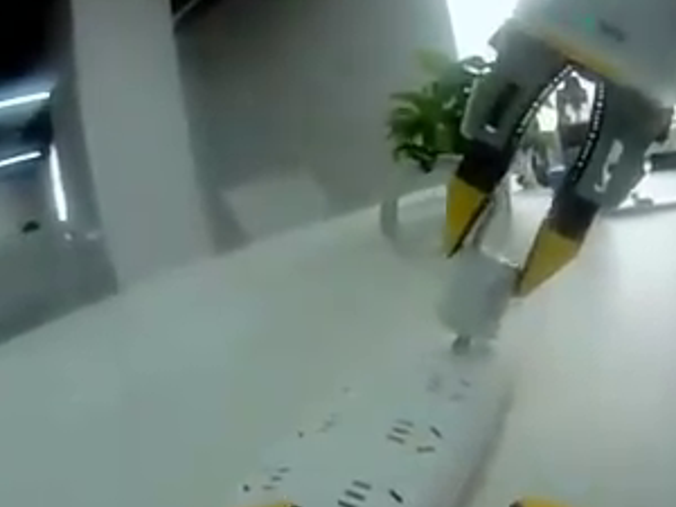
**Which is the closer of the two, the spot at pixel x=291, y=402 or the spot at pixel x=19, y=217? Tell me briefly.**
Pretty sure it's the spot at pixel x=291, y=402.

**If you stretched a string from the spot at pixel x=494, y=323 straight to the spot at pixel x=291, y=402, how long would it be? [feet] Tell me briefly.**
Looks like 0.5 feet.

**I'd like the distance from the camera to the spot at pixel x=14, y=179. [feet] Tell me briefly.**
Around 13.4 feet.

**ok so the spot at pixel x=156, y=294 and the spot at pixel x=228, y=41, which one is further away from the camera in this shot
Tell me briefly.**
The spot at pixel x=228, y=41 sits farther back.

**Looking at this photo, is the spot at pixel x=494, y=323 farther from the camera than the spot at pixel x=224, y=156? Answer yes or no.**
no

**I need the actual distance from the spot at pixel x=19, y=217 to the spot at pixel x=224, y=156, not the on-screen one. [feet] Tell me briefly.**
Best guess: 8.3 feet.

